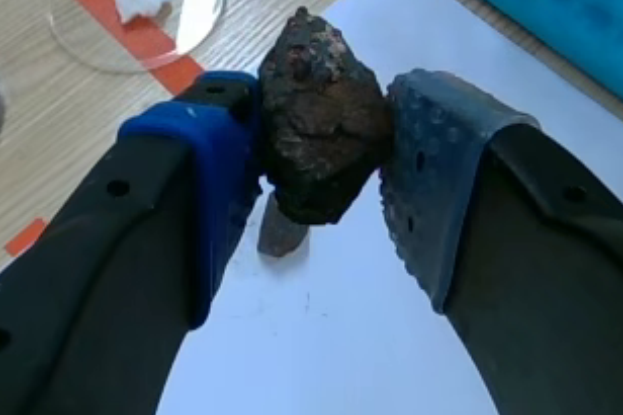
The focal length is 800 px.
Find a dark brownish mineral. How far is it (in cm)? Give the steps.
Location: (328, 120)
Endpoints: (262, 117), (390, 114)
Size in pixels = √((390 - 262)² + (117 - 114)²) = 128 px
True size ≈ 2.3 cm
Distance = focal length · true size / size in pixels = 800 · 2.3 / 128 = 14.4 cm
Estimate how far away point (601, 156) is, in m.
0.344
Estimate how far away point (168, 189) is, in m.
0.106
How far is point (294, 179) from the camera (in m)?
0.140
